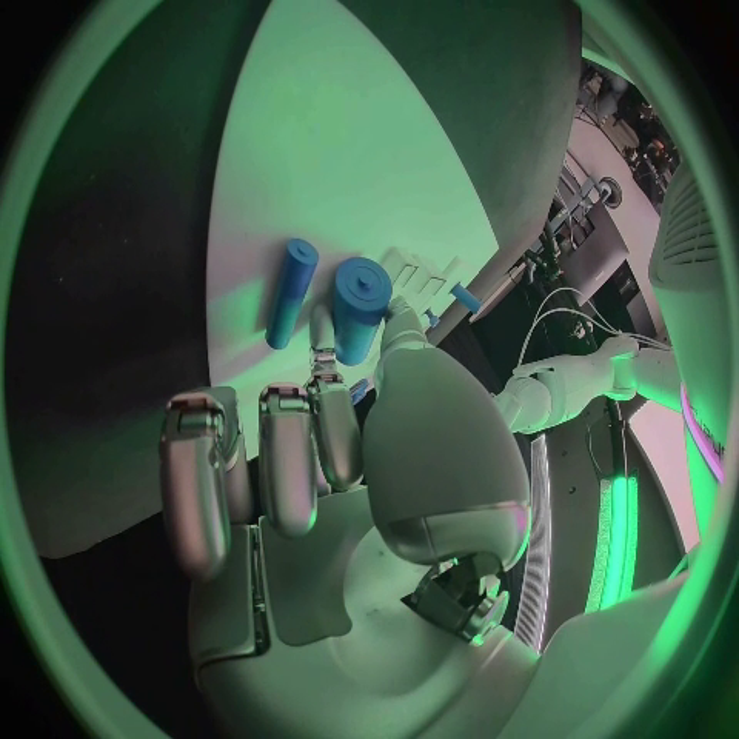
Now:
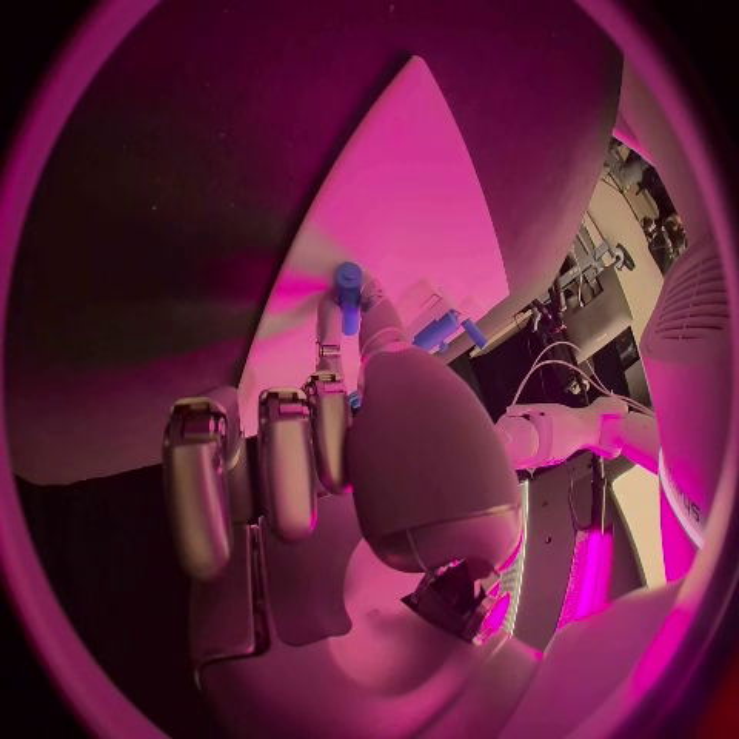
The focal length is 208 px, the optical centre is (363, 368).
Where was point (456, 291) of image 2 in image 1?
[437, 256]
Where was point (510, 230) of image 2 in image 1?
[486, 172]
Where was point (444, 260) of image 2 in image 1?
[412, 222]
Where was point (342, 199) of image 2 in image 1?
[249, 180]
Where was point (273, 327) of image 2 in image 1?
[225, 349]
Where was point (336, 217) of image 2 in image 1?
[250, 205]
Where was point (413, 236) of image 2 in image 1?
[362, 199]
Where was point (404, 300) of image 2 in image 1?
hidden
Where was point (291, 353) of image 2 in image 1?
[258, 370]
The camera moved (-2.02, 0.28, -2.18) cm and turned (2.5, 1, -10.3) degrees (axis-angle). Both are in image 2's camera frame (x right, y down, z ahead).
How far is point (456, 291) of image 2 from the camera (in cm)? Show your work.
Match in image 1: (437, 256)
Lens distortion: too large to triangulate
Depth by eye ≈ 20.7 cm
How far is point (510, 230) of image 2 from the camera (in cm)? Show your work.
Match in image 1: (486, 172)
Lens distortion: too large to triangulate
Depth by eye ≈ 14.6 cm
